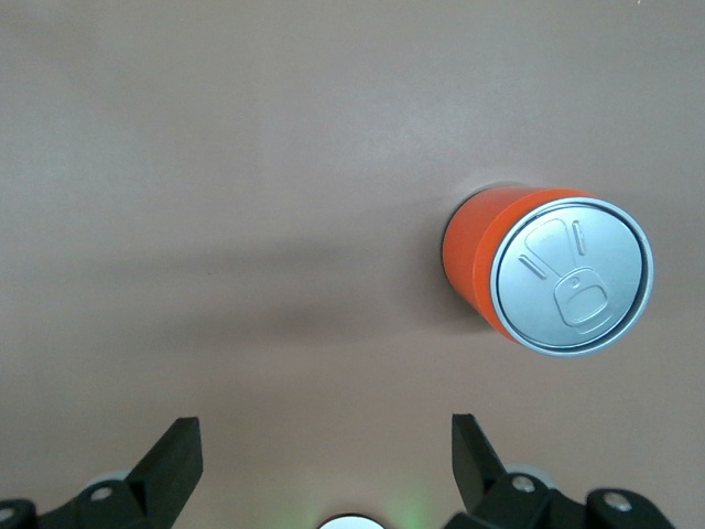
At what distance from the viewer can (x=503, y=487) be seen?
0.106 metres

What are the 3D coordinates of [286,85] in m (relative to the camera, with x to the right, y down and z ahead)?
(-0.094, -0.248, 0.583)

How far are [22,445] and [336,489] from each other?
0.527m

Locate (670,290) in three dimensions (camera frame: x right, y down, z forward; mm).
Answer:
(474, 36, 634)

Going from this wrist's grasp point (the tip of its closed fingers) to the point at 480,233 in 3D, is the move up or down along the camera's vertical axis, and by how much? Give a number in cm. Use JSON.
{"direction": "up", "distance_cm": 9.6}

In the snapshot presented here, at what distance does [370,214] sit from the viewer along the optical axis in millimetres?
618

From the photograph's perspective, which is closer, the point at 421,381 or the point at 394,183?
the point at 394,183

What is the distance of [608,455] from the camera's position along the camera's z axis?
0.691m

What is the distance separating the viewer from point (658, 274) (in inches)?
24.79

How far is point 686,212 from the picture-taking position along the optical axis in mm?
611

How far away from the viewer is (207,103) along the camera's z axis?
58.9cm

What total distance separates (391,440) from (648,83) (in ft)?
2.111

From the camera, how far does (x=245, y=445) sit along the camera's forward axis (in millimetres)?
697

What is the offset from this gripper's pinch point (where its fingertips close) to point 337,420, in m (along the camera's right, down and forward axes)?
(-0.017, 0.188, 0.521)

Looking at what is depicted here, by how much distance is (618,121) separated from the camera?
587 millimetres

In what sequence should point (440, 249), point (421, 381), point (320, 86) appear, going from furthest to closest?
point (421, 381), point (440, 249), point (320, 86)

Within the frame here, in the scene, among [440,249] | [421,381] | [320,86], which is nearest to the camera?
[320,86]

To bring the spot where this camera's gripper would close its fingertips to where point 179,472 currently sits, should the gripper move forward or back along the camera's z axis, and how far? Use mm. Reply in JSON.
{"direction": "back", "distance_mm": 28}

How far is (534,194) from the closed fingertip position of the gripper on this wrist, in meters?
0.372

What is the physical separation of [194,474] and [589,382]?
26.73 inches

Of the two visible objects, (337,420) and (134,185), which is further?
(337,420)

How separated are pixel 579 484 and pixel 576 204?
0.538 meters

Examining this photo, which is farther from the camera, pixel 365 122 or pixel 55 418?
pixel 55 418

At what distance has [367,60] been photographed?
575 mm

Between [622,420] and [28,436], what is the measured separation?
0.972m

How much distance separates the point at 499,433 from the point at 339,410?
0.261 metres

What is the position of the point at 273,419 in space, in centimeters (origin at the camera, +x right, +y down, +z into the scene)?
(-13.1, 24.7, 68.6)
